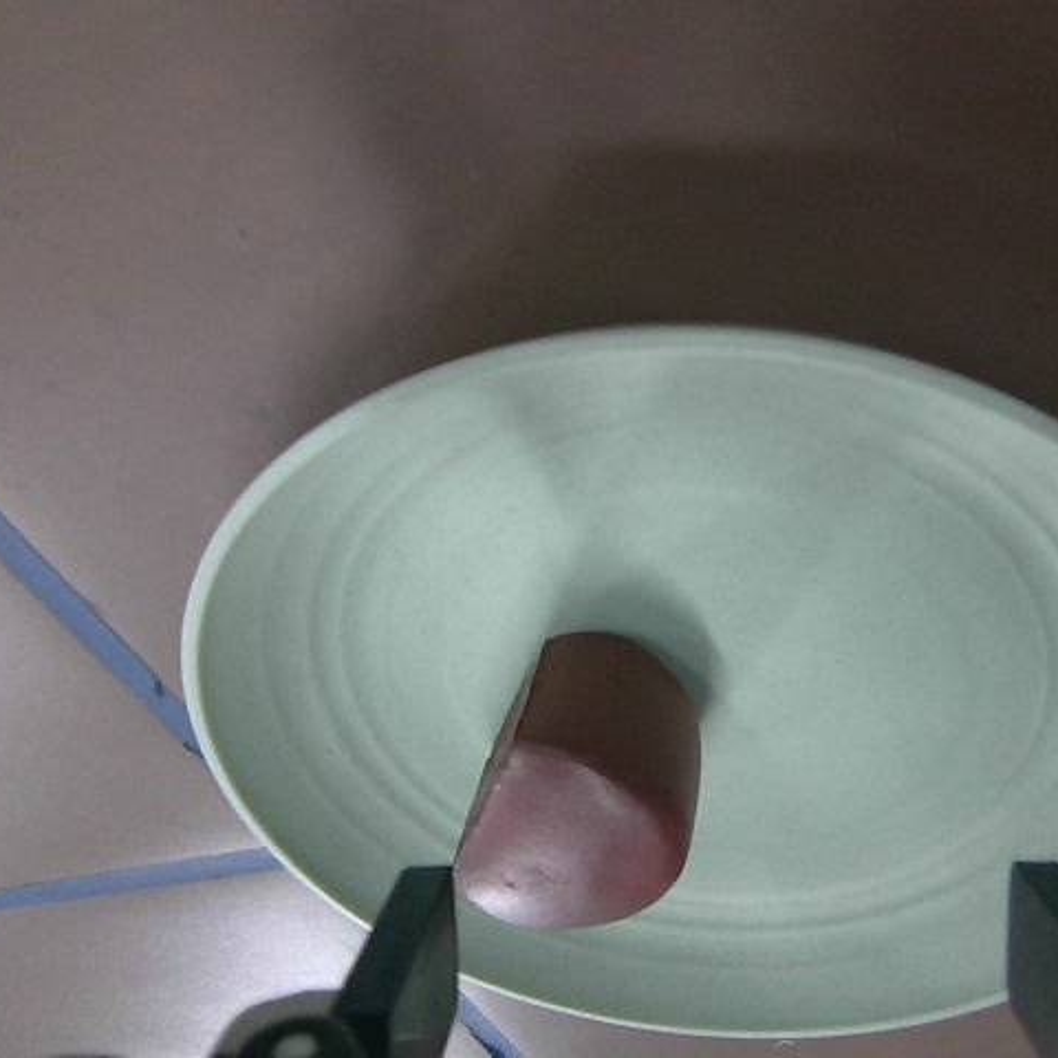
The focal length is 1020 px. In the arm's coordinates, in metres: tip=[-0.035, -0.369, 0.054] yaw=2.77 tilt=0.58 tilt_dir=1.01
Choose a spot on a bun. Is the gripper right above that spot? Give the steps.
Bun: at (585, 783)
Going straight down, the gripper lands at: (742, 650)
Error right in the picture ≈ -0.026 m
Error up in the picture ≈ 0.001 m
Picture right, in the arm's axes = (cos(yaw), sin(yaw)) = (cos(2.77), sin(2.77)) = (-0.932, 0.363)
Picture up, in the arm's axes = (-sin(yaw), cos(yaw)) = (-0.363, -0.932)
Move = error right * picture right + error up * picture up = -0.026 * (-0.932, 0.363) + 0.001 * (-0.363, -0.932) = (0.024, -0.010) m
Target = tip + move = (-0.035, -0.369) + (0.024, -0.010) = (-0.011, -0.379) m
Distance to move = sqrt(0.024^2 + (-0.010)^2) = 0.026 m
Lined up (within 0.02 m)? 0.026 >= 0.02, so no
